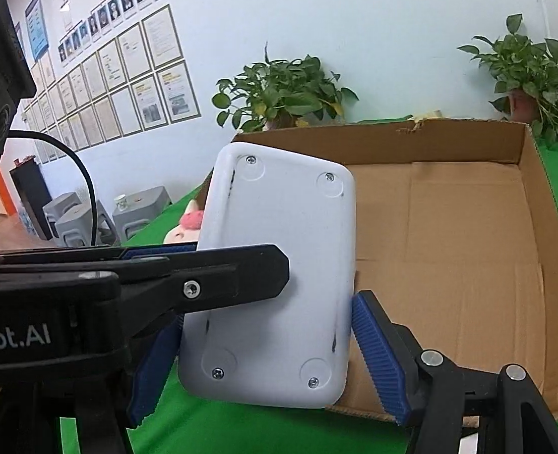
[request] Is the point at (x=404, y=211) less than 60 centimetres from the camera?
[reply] yep
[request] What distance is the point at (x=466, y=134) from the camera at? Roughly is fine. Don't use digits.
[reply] thirty-four centimetres
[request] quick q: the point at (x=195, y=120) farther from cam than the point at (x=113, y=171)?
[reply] nope
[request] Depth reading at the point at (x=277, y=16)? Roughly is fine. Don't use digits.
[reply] one hundred eight centimetres
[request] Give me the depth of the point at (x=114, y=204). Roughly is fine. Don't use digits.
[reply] two hundred forty-one centimetres
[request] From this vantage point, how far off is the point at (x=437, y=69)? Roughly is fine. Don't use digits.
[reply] ninety-three centimetres
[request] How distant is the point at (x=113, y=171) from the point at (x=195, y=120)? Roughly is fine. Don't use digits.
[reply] one hundred seven centimetres
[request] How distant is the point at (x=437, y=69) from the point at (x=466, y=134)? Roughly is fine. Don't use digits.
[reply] eighty-two centimetres
